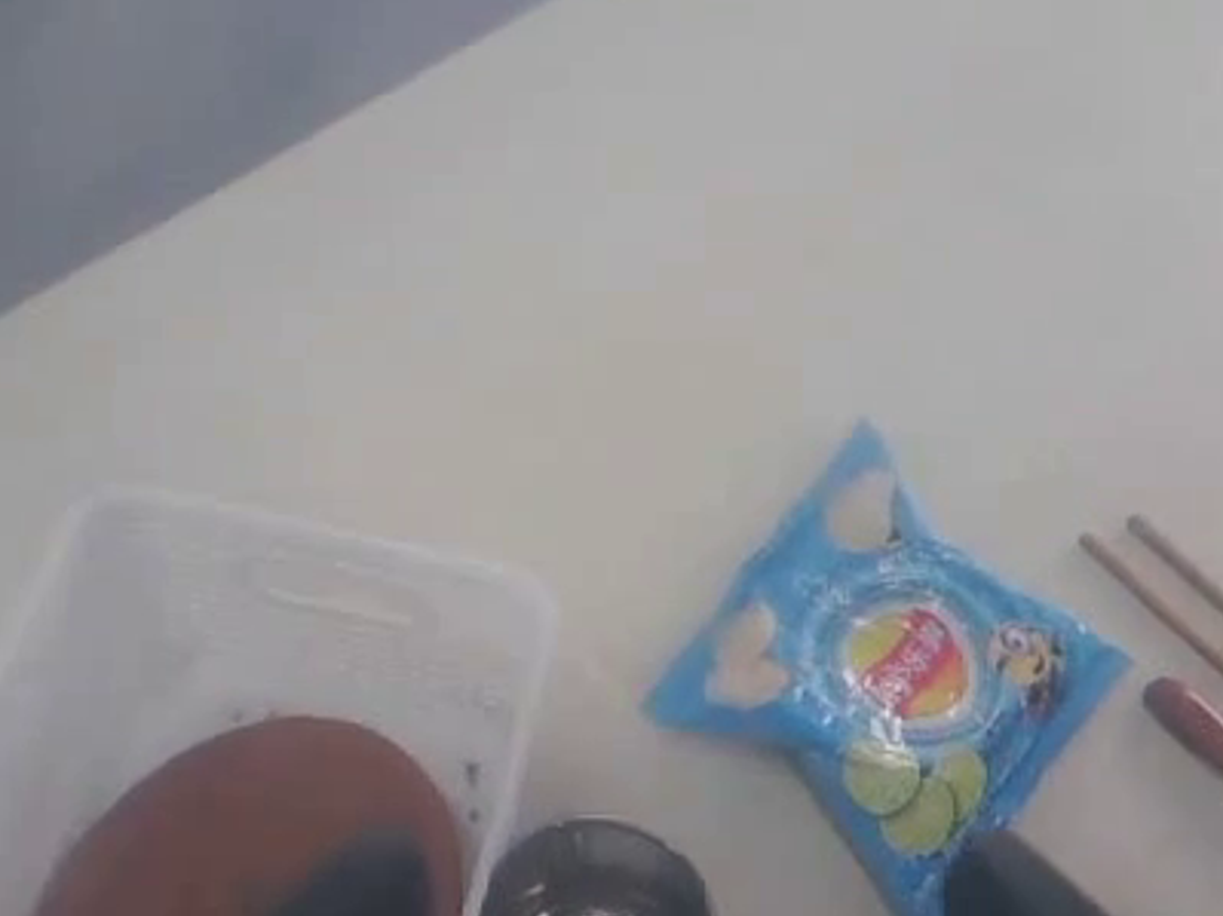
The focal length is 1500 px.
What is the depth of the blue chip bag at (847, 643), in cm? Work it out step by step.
True size: about 12.1 cm
Endpoints: (749, 561), (1028, 796)
Size in the image = sqrt((1028 - 749)^2 + (796 - 561)^2) = 365 px
Distance = focal length * true size / size in the image = 1500 * 12.1 / 365 = 49.7 cm
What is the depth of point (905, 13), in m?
0.707
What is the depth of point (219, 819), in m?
0.469
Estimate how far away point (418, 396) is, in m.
0.584
